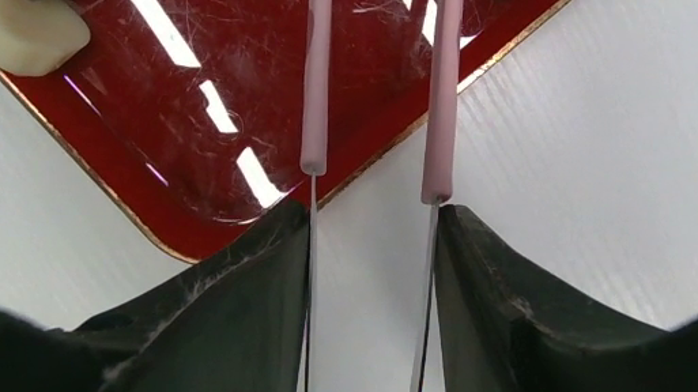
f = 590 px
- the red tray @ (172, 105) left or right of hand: Left
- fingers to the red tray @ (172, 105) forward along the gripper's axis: 5.9 centimeters
